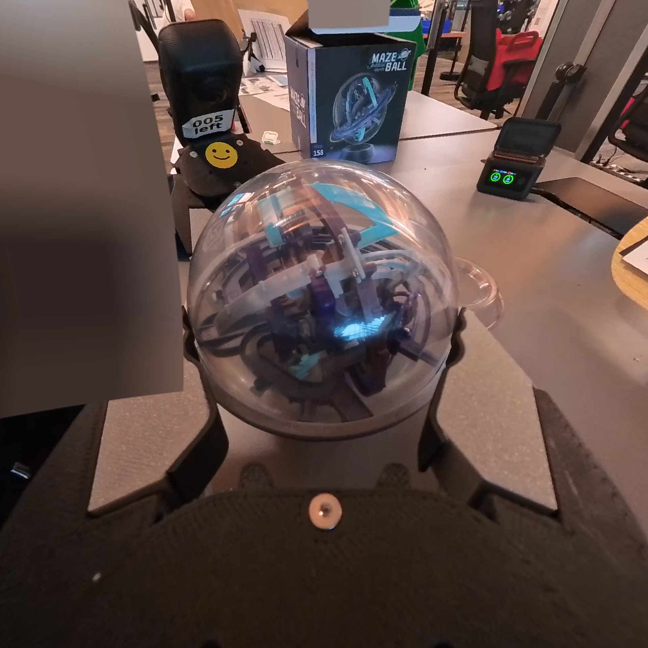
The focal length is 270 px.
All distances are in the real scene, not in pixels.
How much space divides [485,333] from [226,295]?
0.348ft

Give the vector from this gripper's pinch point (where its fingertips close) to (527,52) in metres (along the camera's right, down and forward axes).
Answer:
(1.450, -1.918, 1.782)

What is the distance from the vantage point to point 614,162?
2288 mm

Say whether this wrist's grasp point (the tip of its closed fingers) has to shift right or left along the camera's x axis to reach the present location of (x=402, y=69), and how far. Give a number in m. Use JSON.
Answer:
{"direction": "right", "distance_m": 0.126}

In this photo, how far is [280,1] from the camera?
42.04 inches

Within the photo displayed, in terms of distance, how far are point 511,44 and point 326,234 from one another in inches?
115.79

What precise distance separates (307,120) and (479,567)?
56.6 cm

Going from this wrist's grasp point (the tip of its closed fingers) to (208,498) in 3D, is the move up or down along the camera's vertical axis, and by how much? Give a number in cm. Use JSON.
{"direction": "down", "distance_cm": 4.7}

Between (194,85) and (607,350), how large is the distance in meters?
0.382

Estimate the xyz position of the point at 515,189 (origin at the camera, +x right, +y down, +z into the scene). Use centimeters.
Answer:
(29.5, -20.7, 41.9)

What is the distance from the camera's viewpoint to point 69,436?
0.218ft

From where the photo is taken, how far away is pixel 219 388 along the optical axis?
0.122 metres

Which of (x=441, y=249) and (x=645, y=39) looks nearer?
(x=441, y=249)

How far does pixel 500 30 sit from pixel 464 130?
9.183 feet

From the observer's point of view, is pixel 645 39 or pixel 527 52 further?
pixel 527 52

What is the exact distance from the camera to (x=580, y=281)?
304 millimetres

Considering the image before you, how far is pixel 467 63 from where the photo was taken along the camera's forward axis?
230.6 cm

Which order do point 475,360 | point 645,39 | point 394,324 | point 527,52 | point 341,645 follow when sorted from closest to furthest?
point 341,645, point 475,360, point 394,324, point 645,39, point 527,52

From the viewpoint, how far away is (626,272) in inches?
9.69

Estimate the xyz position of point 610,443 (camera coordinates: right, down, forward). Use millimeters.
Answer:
(203, 85, 193)

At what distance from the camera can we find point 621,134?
5.800 ft

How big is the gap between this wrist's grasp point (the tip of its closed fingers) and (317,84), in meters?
0.436

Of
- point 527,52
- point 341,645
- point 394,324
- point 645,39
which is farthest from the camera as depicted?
point 527,52

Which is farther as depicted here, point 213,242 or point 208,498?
point 213,242

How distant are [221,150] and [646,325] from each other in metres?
0.425

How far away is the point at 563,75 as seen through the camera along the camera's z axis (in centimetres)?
57.4

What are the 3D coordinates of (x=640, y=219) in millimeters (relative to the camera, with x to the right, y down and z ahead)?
(450, -149, 387)
